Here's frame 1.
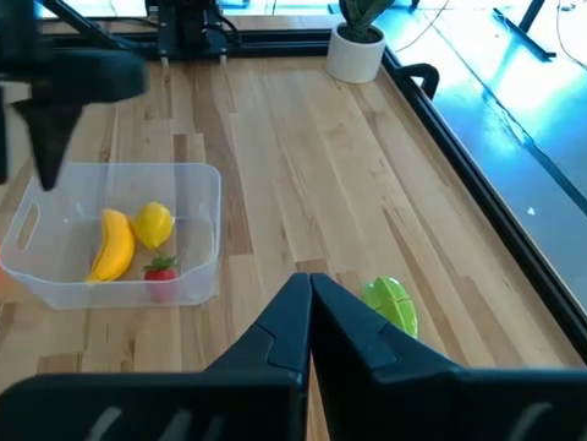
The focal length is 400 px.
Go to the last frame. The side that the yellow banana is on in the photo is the left.
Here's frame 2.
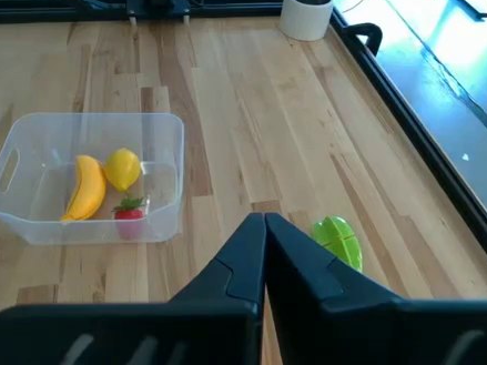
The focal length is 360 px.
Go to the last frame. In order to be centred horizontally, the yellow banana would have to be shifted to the right.
